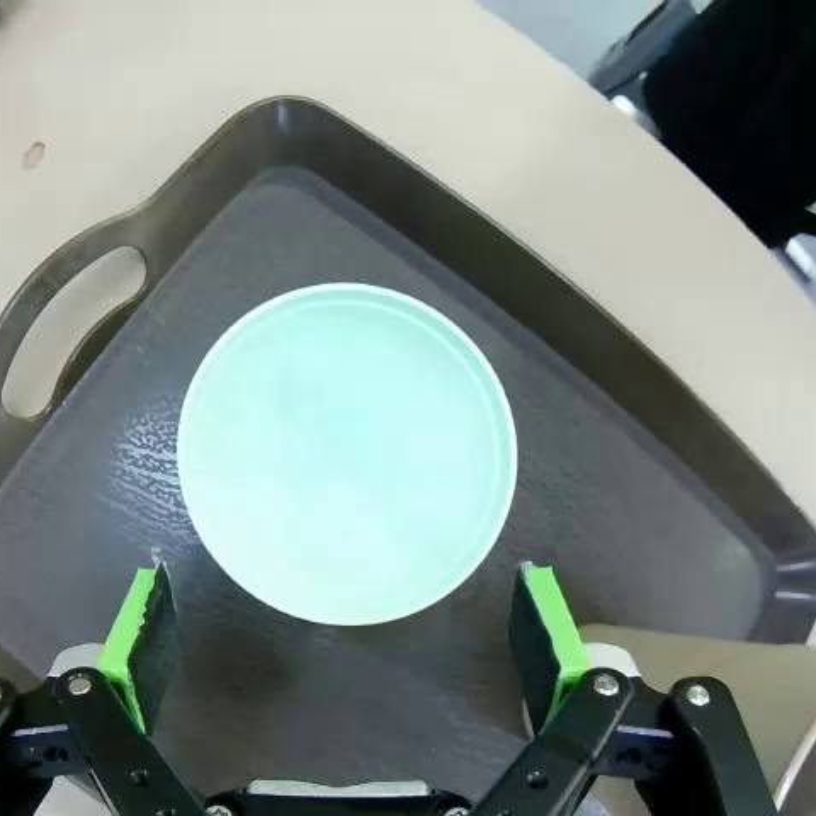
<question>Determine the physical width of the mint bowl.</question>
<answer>around 11.2 cm</answer>
